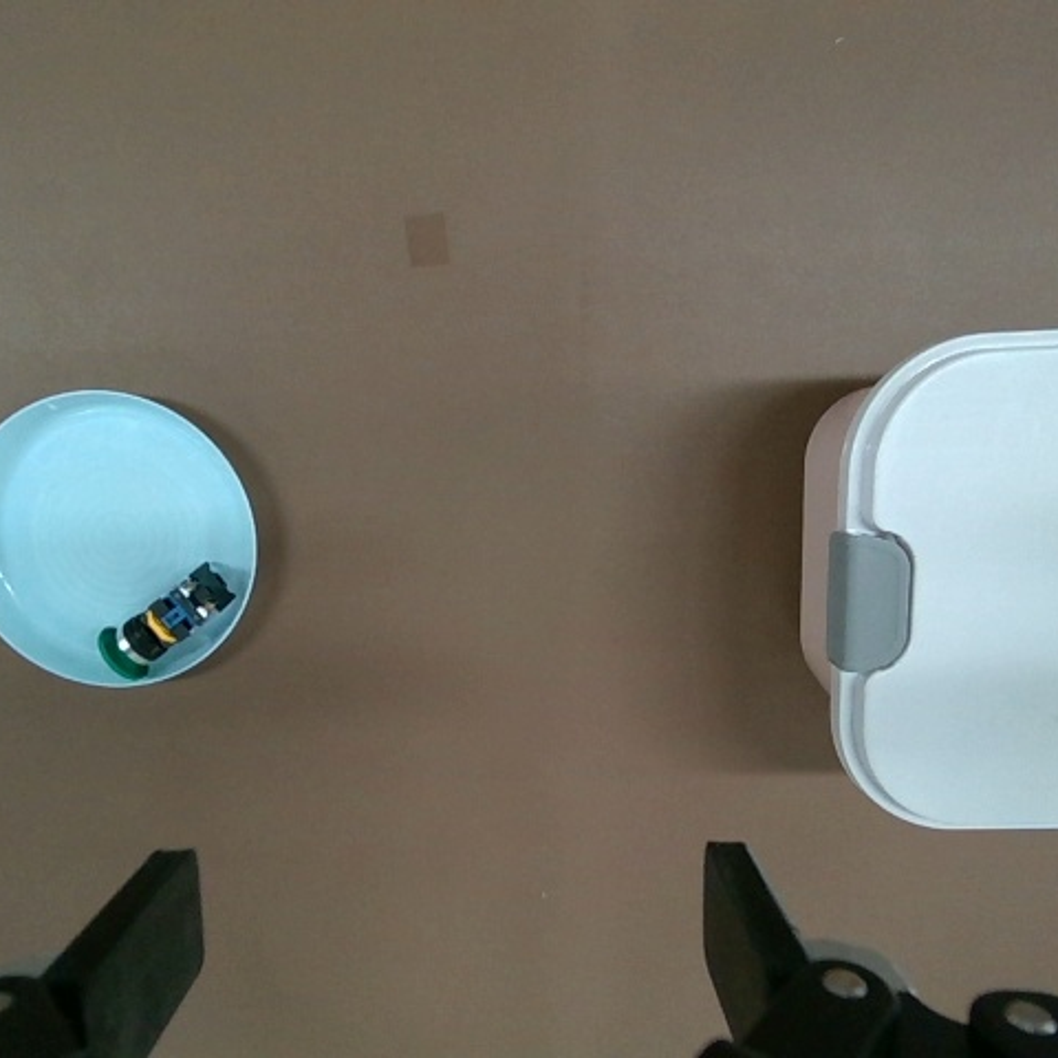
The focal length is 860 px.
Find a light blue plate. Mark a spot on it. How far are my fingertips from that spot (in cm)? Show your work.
Where the fingertips would meet: at (457, 861), depth ≈ 16.4 cm
Light blue plate: at (95, 497), depth ≈ 53.0 cm
Ahead = object depth − fingertip depth = 53.0 − 16.4 = 36.6 cm
Right of the fingertips ≈ -24.9 cm
Down from the fingertips ≈ -8.8 cm
Straight-line distance = √(ahead² + right² + down²) = √(36.6² + (-24.9)² + (-8.8)²) = 45.1 cm
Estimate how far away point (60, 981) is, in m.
0.11
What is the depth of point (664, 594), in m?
0.55
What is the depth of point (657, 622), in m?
0.55
